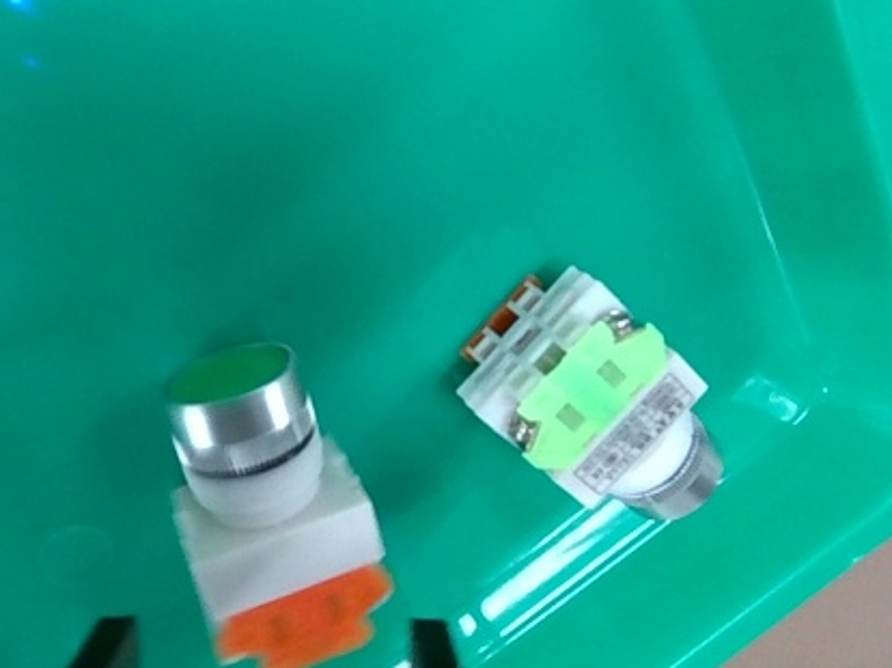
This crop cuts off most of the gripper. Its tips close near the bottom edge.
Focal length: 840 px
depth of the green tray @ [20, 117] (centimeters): 14
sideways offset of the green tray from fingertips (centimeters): left: 4
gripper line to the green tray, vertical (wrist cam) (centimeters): up: 10
